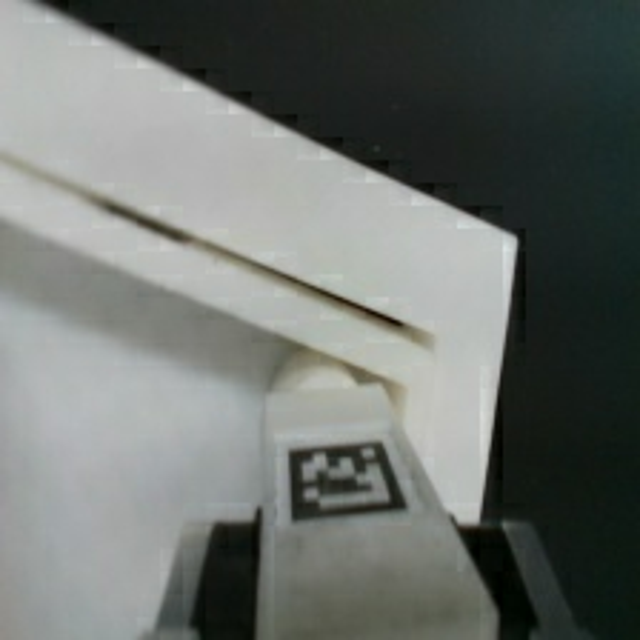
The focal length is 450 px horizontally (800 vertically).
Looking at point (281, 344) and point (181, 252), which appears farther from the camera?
point (281, 344)

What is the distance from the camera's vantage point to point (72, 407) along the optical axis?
0.446 ft

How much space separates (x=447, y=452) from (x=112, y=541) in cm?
10.2

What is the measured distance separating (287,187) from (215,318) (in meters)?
0.039

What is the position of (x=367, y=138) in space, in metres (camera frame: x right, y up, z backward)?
(0.014, 0.032, -0.145)

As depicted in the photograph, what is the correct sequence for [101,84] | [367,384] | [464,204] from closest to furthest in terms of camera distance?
1. [101,84]
2. [367,384]
3. [464,204]

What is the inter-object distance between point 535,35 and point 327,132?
7.3 cm

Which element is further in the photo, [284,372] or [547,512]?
[547,512]

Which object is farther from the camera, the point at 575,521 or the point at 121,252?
the point at 575,521

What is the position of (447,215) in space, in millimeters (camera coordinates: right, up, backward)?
(34, 15, -124)

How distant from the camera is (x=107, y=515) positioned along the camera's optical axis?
0.457ft

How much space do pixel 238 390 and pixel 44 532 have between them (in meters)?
0.063

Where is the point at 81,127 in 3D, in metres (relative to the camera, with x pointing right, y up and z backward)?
(-0.059, 0.025, -0.109)

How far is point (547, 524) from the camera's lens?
6.43 inches

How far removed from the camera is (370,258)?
0.397ft

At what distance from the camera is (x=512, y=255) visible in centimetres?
12.7

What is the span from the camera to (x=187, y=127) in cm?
11.2

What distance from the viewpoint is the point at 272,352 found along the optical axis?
143mm

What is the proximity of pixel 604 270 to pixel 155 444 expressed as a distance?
15.6cm

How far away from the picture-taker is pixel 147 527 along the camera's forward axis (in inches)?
5.55

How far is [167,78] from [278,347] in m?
0.055

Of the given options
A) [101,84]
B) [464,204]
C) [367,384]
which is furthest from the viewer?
[464,204]

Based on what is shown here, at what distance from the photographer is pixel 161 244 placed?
0.113 meters
